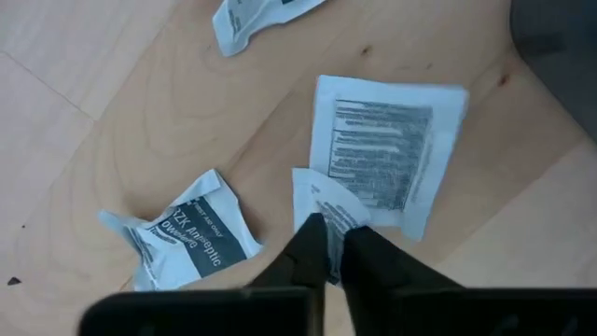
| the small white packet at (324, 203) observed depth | 11 centimetres. |
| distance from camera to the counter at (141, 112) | 11 centimetres. |
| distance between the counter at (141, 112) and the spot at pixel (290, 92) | 5 centimetres. |
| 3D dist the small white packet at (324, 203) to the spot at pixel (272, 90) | 4 centimetres. |
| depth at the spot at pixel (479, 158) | 11 centimetres. |
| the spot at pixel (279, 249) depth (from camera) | 12 centimetres. |
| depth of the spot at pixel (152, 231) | 12 centimetres. |
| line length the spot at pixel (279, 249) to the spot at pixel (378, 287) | 7 centimetres. |
